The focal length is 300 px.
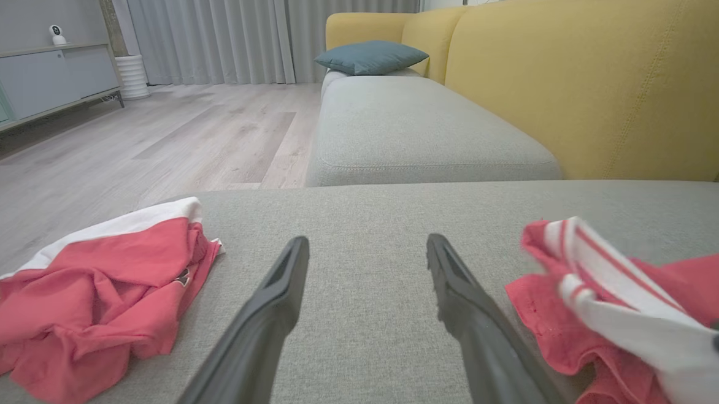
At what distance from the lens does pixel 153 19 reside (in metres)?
3.219

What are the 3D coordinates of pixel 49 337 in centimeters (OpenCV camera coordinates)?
(-18.9, 8.2, 17.2)

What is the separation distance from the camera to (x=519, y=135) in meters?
0.734

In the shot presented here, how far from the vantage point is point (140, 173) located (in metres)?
1.390

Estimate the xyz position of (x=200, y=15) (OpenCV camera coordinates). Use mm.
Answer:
(-1674, -1973, 3237)

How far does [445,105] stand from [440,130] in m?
0.282

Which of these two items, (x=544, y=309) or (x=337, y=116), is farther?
(x=337, y=116)

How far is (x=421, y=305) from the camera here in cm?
23.6

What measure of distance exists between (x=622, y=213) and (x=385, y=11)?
11.970ft

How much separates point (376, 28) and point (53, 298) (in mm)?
2852

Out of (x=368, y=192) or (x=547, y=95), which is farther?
(x=547, y=95)

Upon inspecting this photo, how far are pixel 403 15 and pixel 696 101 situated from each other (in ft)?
8.345

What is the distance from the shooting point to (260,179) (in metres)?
1.318

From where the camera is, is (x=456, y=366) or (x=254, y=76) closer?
(x=456, y=366)

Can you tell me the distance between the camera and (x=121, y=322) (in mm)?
186

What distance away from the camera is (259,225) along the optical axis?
1.145 ft

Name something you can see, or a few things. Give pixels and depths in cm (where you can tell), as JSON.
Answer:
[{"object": "wooden floor", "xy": [157, 125], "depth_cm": 208.9}, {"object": "blue pillow", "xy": [369, 55], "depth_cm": 162.3}, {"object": "garment", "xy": [587, 290]}]

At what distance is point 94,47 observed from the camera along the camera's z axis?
2.234m
